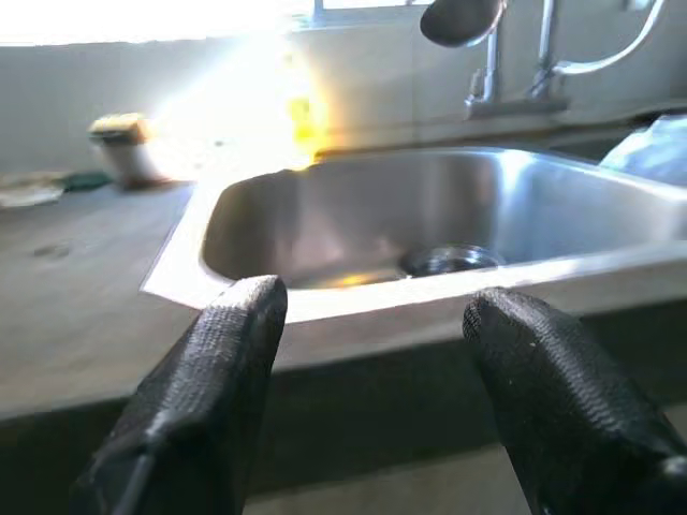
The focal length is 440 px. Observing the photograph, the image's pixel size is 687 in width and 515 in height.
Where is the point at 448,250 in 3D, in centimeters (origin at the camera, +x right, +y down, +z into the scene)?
(16.6, -0.7, 72.9)

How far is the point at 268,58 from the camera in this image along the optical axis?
0.679 metres

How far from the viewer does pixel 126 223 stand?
437mm

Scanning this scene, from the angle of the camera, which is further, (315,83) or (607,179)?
(315,83)

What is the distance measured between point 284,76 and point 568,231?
0.449 metres

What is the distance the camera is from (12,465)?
7.11 inches

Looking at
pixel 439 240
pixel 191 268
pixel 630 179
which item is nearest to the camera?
pixel 191 268

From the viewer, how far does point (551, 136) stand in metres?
0.748

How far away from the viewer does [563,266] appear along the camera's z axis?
0.264m

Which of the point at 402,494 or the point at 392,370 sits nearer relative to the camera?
the point at 392,370

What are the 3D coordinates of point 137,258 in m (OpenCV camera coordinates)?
(-0.167, 0.003, 0.343)

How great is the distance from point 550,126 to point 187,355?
34.22 inches

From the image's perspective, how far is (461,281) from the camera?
25.7cm

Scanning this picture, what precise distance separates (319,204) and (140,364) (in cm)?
51.1

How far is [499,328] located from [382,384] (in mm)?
126

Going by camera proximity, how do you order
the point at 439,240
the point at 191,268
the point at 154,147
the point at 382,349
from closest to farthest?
the point at 382,349 → the point at 191,268 → the point at 154,147 → the point at 439,240

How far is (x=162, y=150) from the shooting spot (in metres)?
0.586

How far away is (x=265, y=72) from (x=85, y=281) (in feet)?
1.615

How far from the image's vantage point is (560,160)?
1.905 feet

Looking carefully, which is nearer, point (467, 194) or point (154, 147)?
point (154, 147)

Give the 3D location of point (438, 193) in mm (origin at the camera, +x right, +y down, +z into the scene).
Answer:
(148, -100, 719)

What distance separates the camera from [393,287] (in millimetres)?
257

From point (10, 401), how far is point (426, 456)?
0.196m
